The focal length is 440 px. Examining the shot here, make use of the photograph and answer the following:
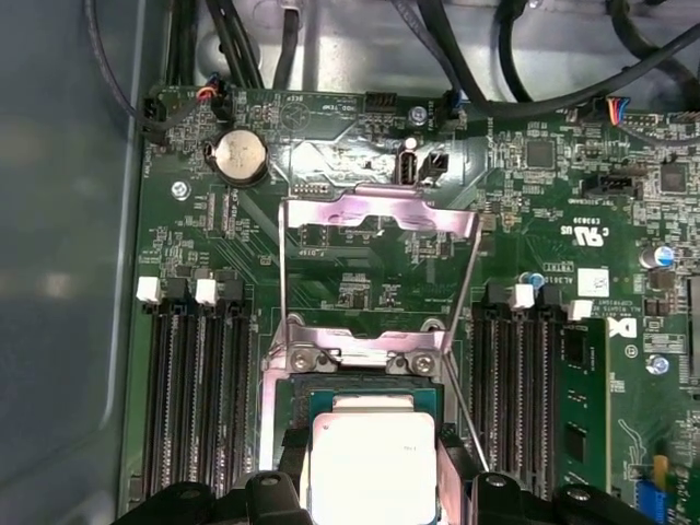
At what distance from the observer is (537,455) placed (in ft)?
0.55

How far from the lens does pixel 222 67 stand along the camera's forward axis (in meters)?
0.19

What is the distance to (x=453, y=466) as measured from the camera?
127mm

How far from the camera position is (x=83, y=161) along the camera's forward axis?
0.14 meters

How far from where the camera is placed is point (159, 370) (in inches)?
6.47

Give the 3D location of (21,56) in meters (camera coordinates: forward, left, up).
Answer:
(0.109, 0.083, 0.054)

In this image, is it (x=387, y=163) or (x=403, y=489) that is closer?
(x=403, y=489)

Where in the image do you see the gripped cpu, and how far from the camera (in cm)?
[370, 469], 14.8 cm

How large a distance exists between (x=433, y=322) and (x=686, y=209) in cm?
11.9

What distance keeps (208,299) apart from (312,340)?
0.135 feet

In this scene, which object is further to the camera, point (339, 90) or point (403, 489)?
point (339, 90)

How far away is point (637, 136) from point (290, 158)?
0.14m

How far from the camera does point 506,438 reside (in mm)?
167

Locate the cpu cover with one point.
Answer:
(376, 211)

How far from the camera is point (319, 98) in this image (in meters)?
0.18

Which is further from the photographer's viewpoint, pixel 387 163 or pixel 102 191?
pixel 387 163

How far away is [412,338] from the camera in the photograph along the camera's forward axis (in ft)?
0.55

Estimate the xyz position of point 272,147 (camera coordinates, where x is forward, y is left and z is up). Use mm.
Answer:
(176, 30, 49)

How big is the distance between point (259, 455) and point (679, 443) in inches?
6.59
